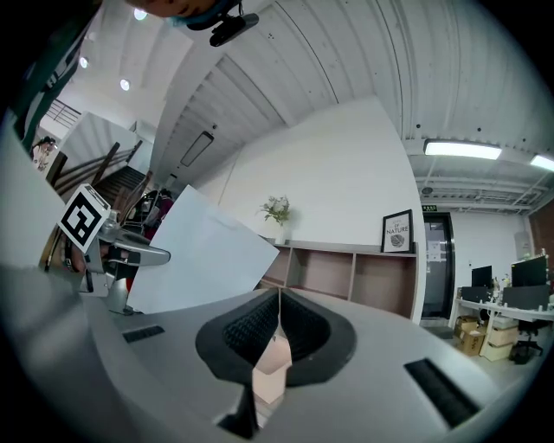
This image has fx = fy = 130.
**What depth would a depth sensor at the camera report for the spot at [225, 132]? No need to be exact.**
The camera is 1497 millimetres from the spot at [225, 132].

**The sheet at [195, 255] and the spot at [305, 255]: distance? No need to be exact.**
Around 618 millimetres.

**hey which is further back, the spot at [305, 255] or the sheet at [195, 255]**
The spot at [305, 255] is deeper.

**From where the camera stands, is the spot at [301, 224] or the spot at [313, 106] closer?**
The spot at [301, 224] is closer to the camera.

**depth from camera for the spot at [257, 204]
No need to be exact.**
About 1104 millimetres from the camera.

**So how far away from us is the spot at [199, 127] in this picture? No need to be exact.**
1373 millimetres or so.

